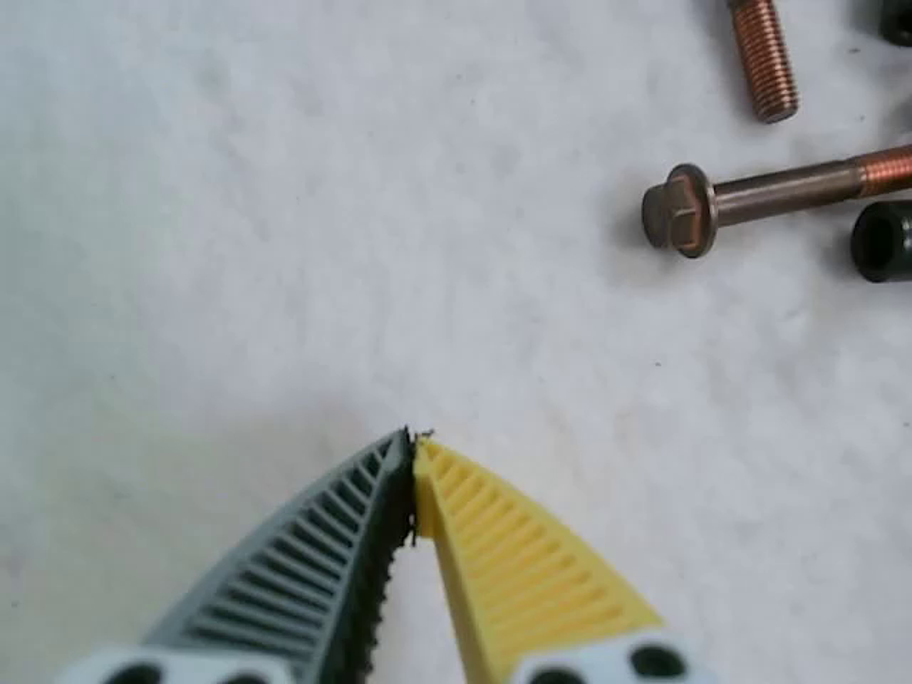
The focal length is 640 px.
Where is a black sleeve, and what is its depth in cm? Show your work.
Pixel: (885, 240)
Opposite edges: (881, 203), (881, 281)
Span in pixels = 281 - 203 = 78 px
Real span ~ 1.7 cm
Distance = focal length * real span / span in pixels = 640 * 1.7 / 78 = 13.9 cm
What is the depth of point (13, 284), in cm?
15.8
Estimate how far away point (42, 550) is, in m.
0.14
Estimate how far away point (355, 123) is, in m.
0.16
